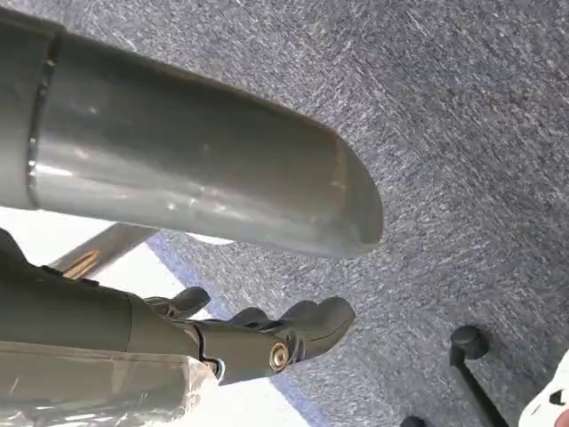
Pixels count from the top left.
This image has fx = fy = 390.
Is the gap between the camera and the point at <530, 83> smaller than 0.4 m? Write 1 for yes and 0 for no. 0
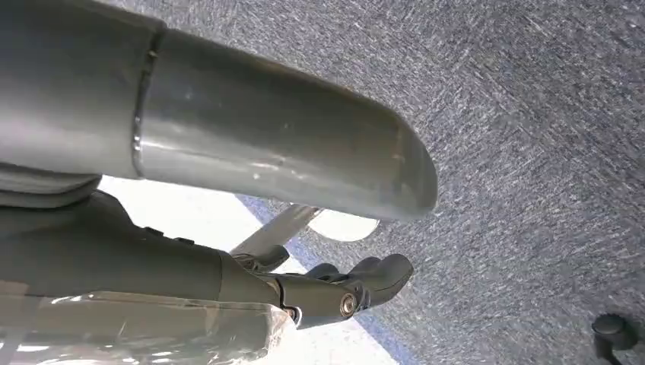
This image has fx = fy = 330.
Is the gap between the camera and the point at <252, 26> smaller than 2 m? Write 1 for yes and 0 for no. 1
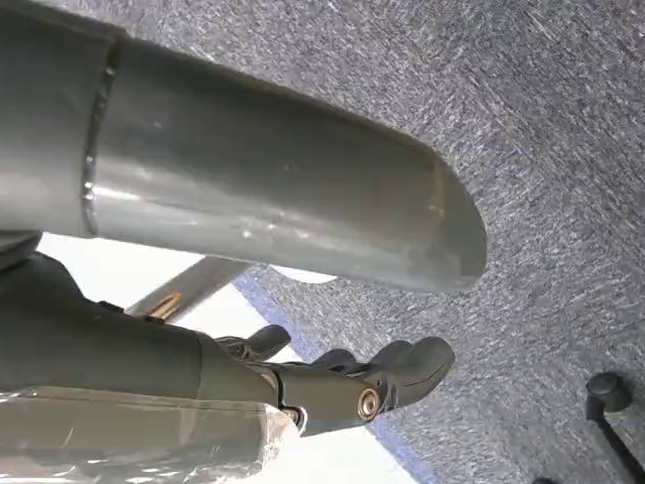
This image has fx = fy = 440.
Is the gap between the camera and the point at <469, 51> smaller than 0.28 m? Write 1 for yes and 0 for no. 0
